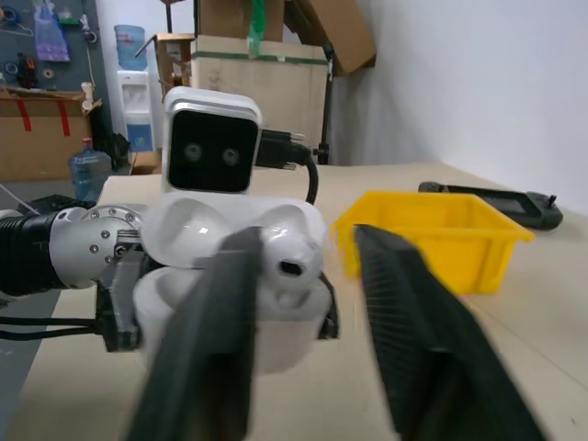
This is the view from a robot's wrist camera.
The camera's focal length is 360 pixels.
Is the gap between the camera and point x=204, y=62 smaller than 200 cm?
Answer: Yep
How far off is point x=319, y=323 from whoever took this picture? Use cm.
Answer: Approximately 11 cm
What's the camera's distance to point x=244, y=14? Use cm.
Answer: Approximately 104 cm
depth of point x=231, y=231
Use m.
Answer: Approximately 0.12 m
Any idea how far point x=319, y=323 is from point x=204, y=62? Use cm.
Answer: Approximately 106 cm
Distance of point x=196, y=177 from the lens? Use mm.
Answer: Approximately 176 mm
